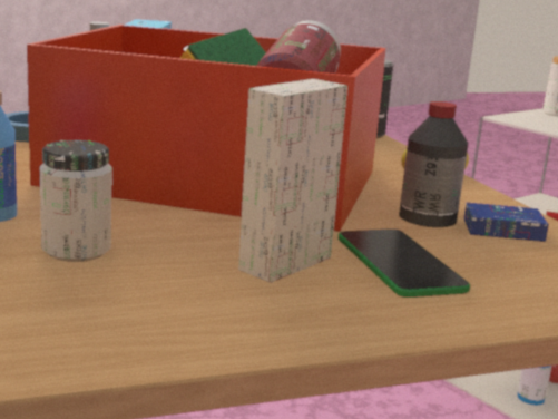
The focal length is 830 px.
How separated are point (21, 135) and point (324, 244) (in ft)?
1.870

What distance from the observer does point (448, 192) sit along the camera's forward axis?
93.9 centimetres

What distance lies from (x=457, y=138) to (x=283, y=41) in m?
0.220

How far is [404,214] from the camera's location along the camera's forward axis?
96.4 centimetres

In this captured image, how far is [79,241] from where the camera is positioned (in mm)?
767

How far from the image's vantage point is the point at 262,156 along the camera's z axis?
2.430 ft

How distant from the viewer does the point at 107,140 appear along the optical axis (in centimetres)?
94.4

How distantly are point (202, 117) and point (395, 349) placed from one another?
37.0cm

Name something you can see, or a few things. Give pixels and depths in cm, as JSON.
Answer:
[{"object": "box", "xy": [291, 176], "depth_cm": 74.8}]

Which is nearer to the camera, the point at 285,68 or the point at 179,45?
the point at 285,68

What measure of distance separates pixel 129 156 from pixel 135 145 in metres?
0.016

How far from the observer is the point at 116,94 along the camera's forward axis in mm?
924

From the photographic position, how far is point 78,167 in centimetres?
74.7

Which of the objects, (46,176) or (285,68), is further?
(285,68)

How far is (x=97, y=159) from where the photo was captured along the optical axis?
0.755 m

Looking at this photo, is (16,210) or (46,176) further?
(16,210)

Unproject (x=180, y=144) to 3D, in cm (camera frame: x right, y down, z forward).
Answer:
(-11.0, -7.3, 92.3)

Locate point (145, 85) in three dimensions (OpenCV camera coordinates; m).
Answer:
(-0.149, -0.138, 0.912)
